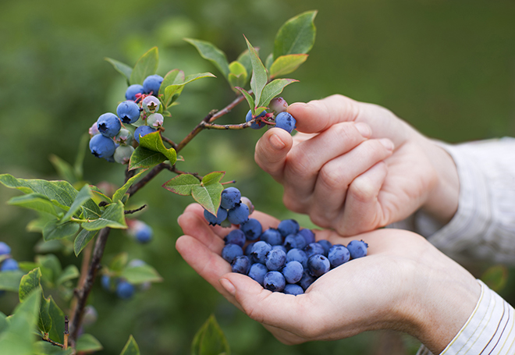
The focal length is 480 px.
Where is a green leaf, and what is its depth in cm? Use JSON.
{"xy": [257, 72], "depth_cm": 25.7}
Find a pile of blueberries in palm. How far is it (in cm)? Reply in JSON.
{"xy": [277, 248], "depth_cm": 30.6}
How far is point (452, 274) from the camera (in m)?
0.311
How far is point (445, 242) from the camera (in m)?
0.451
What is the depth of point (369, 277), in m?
0.285
